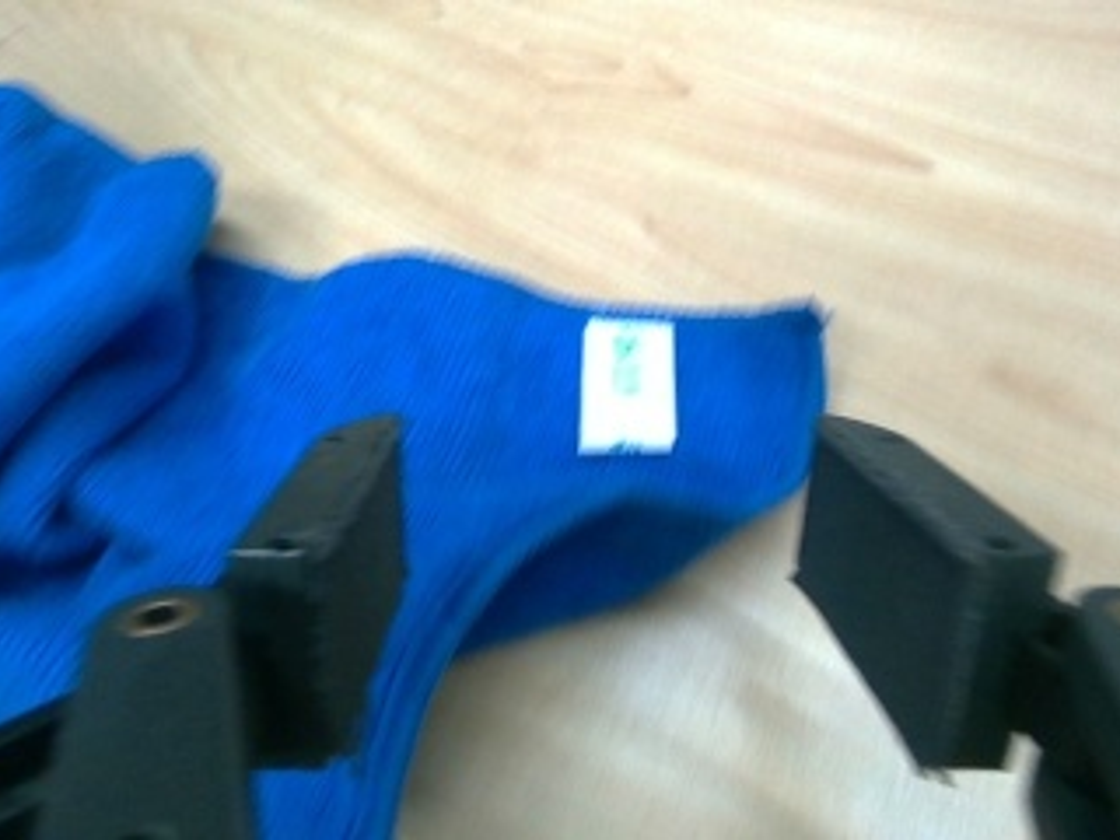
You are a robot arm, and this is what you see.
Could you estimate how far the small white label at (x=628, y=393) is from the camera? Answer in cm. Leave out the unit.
17.6
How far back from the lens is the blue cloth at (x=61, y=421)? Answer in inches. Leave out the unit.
6.6
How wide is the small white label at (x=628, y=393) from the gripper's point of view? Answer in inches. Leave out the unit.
0.8
